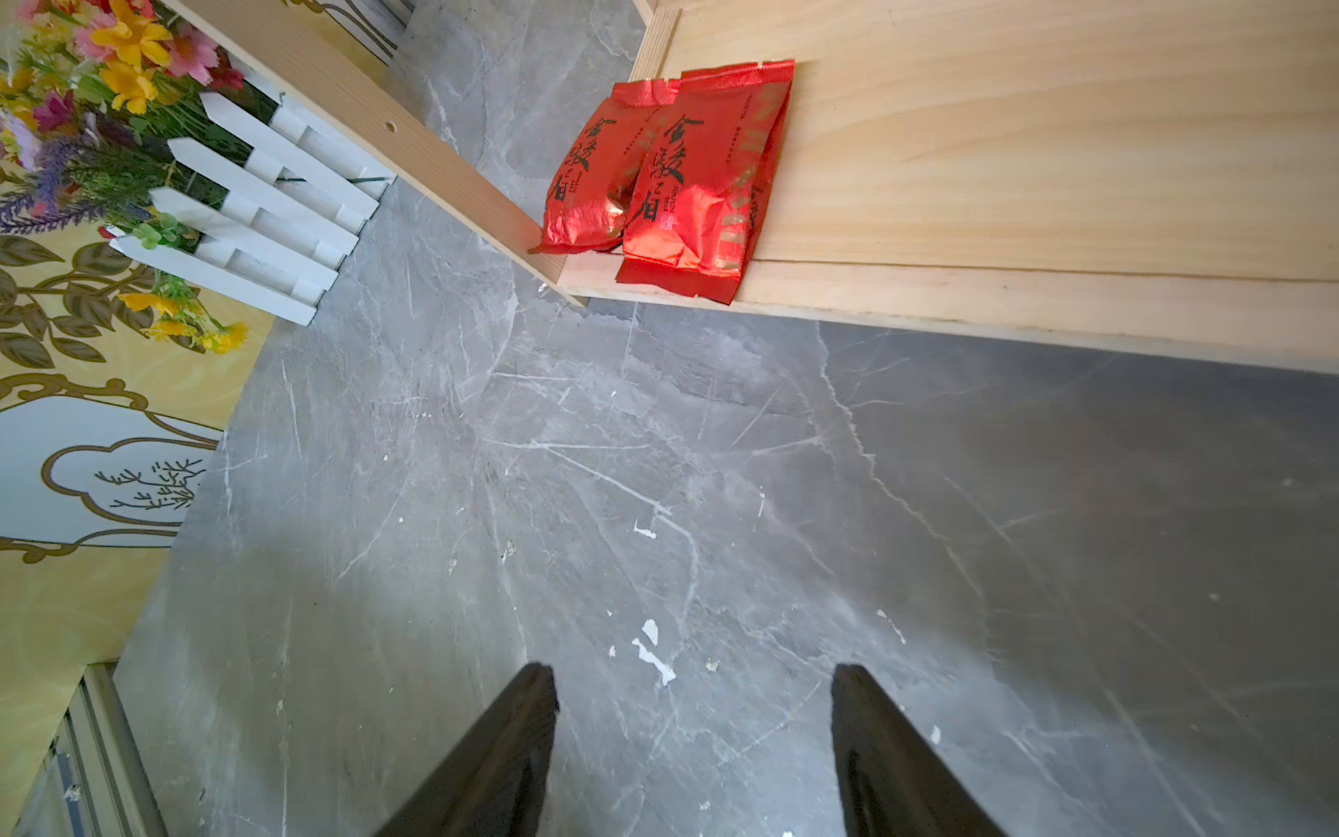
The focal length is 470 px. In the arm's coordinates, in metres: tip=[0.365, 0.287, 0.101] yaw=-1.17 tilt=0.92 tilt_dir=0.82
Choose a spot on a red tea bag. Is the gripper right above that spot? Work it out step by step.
Red tea bag: at (588, 201)
Going straight down, the gripper lands at: (804, 653)
Gap right in the image ≈ -0.072 m
Gap up in the image ≈ 0.178 m
Image right, in the arm's axes = (cos(yaw), sin(yaw)) = (cos(-1.17), sin(-1.17)) = (0.390, -0.921)
Image up, in the arm's axes = (-sin(yaw), cos(yaw)) = (0.921, 0.390)
Move = gap right × image right + gap up × image up = -0.072 × (0.390, -0.921) + 0.178 × (0.921, 0.390) = (0.136, 0.136) m
Goal = tip + move = (0.365, 0.287) + (0.136, 0.136) = (0.501, 0.423) m
Length of the move = √(0.136² + 0.136²) = 0.192 m
Lined up (within 0.02 m)? 0.192 ≥ 0.02, so no
